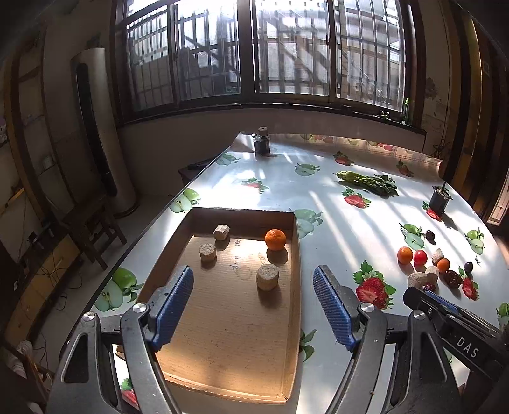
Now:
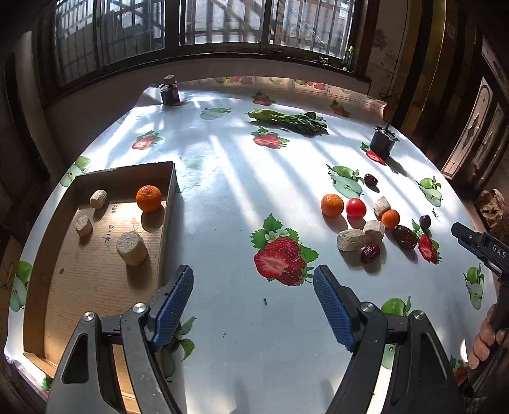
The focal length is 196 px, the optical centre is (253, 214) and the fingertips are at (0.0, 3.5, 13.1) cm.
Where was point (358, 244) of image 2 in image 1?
[421, 283]
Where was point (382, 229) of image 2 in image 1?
[437, 272]
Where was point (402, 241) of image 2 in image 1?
[450, 282]
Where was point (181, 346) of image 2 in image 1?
[303, 351]
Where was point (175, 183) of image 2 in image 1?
[296, 231]
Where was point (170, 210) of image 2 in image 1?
[297, 251]
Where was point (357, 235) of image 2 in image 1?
[421, 276]
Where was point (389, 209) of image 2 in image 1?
[443, 258]
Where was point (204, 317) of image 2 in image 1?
[322, 330]
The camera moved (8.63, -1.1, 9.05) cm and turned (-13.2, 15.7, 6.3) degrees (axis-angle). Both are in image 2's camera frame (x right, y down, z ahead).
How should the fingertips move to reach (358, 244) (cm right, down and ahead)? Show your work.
In image 1: (421, 283)
Lens distortion: too large to triangulate
Depth ≈ 20.9 cm
Right of the camera ≈ 12.5 cm
Down from the camera ≈ 3.6 cm
From the fingertips = (right, down, depth) − fingertips = (12.5, 3.6, 20.9) − (0.0, 3.5, 13.1) = (12.5, 0.1, 7.8) cm
Between the fingers? no
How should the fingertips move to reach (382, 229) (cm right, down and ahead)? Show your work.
In image 1: (437, 272)
Lens distortion: too large to triangulate
Depth ≈ 21.9 cm
Right of the camera ≈ 17.1 cm
Down from the camera ≈ 1.9 cm
From the fingertips = (right, down, depth) − fingertips = (17.1, 1.9, 21.9) − (0.0, 3.5, 13.1) = (17.1, -1.6, 8.8) cm
Between the fingers? no
